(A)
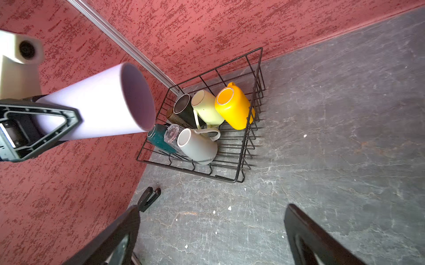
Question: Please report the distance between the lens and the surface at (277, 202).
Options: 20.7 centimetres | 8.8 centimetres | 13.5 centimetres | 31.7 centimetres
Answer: 31.7 centimetres

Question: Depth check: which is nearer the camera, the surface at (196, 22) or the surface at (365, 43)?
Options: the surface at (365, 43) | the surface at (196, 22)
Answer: the surface at (365, 43)

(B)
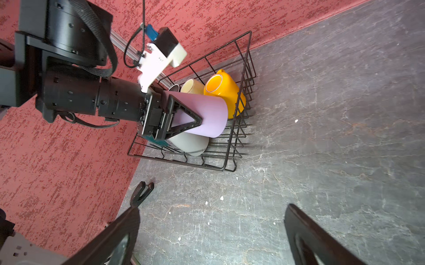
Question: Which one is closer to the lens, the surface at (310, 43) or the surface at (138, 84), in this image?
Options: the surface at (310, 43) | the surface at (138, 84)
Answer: the surface at (138, 84)

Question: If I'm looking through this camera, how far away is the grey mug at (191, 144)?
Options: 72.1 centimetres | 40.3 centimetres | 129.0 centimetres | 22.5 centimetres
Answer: 40.3 centimetres

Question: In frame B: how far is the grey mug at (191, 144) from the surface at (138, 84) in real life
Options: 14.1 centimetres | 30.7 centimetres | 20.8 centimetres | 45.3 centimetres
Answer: 20.8 centimetres

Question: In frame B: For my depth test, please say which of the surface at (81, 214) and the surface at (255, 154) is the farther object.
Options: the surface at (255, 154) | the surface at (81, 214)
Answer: the surface at (81, 214)

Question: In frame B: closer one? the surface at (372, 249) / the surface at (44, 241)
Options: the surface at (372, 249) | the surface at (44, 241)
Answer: the surface at (372, 249)

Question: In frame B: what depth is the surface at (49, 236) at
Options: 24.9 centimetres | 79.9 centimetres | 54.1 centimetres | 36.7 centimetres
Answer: 54.1 centimetres

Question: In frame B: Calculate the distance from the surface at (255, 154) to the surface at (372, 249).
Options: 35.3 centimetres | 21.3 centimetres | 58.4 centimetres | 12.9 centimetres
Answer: 21.3 centimetres

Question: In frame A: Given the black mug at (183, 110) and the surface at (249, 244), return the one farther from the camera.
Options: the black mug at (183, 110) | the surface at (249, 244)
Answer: the black mug at (183, 110)

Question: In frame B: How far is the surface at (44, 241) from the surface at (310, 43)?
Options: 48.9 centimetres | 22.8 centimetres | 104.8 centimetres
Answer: 104.8 centimetres

